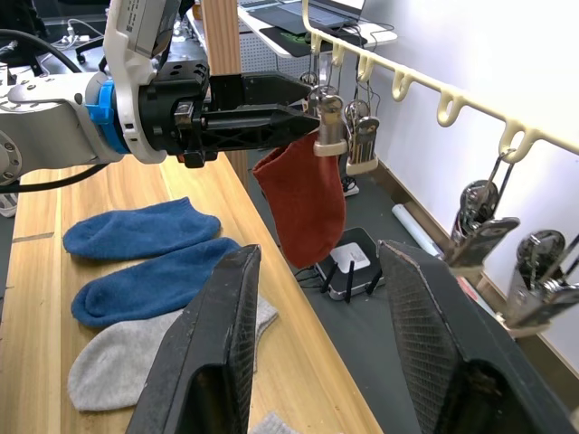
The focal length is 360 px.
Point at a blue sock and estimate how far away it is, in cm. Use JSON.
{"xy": [159, 230], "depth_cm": 44.9}
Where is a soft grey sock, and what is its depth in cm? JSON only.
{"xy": [109, 371], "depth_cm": 31.5}
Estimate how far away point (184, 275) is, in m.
0.396
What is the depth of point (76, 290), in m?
0.385
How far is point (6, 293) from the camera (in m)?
0.378
